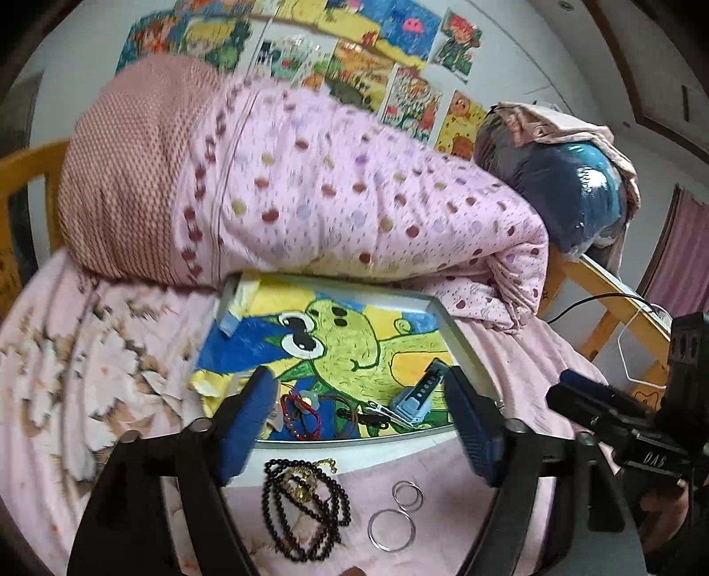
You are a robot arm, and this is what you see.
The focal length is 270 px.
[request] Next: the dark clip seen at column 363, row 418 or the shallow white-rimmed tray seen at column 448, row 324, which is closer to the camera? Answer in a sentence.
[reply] Of the two, the dark clip seen at column 363, row 418 and the shallow white-rimmed tray seen at column 448, row 324, the one nearest the camera is the dark clip.
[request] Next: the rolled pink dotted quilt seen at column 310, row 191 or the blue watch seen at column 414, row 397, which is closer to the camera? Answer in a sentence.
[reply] Of the two, the rolled pink dotted quilt seen at column 310, row 191 and the blue watch seen at column 414, row 397, the one nearest the camera is the blue watch.
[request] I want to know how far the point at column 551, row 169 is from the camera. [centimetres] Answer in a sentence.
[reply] Seen from the camera, the point at column 551, row 169 lies at a depth of 46.5 cm.
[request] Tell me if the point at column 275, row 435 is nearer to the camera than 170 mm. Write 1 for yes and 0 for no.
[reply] 0
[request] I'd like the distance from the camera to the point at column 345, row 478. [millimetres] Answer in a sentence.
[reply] Seen from the camera, the point at column 345, row 478 lies at a depth of 213 mm.
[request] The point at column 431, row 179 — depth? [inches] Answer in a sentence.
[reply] The camera is separated from the point at column 431, row 179 by 15.7 in.
